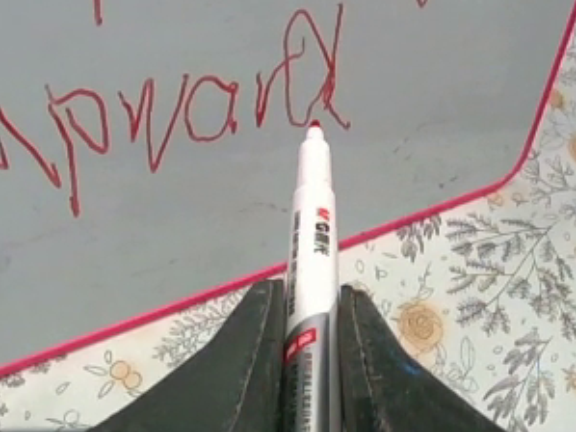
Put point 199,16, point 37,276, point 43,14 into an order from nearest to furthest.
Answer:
point 43,14 < point 199,16 < point 37,276

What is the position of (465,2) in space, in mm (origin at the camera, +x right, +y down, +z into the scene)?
(90, -107, 377)

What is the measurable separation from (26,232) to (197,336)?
0.374ft

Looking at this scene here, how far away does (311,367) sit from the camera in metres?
0.119

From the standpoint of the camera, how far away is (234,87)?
327mm

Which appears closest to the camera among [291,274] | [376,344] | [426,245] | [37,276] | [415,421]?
[415,421]

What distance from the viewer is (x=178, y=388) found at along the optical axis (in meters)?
0.092

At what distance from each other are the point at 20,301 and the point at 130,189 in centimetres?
6.9

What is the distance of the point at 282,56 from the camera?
1.091 feet

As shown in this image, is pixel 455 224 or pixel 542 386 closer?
pixel 542 386

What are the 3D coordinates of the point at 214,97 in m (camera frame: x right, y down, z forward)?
(-0.031, -0.051, 0.325)

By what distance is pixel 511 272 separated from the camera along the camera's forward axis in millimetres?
468

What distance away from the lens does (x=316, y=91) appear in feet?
1.171

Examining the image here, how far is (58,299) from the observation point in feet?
1.140

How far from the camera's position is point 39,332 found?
354 mm

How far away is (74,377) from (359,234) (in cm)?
18.0

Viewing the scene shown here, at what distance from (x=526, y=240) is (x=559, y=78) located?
0.176m

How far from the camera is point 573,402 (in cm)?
42.5

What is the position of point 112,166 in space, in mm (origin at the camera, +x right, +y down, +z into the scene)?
(-73, -20, 317)

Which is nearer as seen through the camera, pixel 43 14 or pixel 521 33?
pixel 43 14

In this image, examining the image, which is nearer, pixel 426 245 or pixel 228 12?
pixel 228 12

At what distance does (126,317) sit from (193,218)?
0.205ft

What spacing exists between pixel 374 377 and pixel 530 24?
36.8 cm
